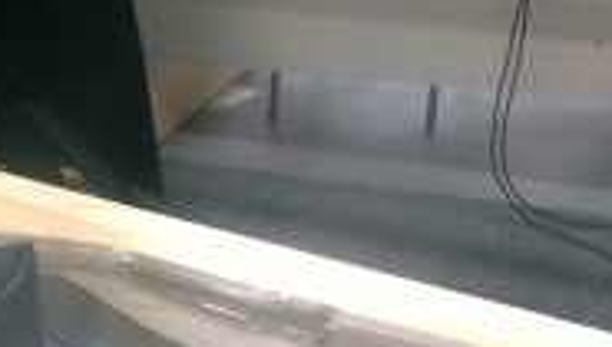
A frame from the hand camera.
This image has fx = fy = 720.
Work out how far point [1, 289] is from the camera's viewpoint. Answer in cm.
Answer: 8.2 centimetres
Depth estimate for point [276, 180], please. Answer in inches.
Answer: 66.8 inches
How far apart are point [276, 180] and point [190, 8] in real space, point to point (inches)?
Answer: 16.9 inches
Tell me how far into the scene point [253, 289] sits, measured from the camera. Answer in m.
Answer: 0.337 metres
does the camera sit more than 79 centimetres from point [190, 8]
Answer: yep
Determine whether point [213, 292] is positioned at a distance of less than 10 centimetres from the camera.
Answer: nope
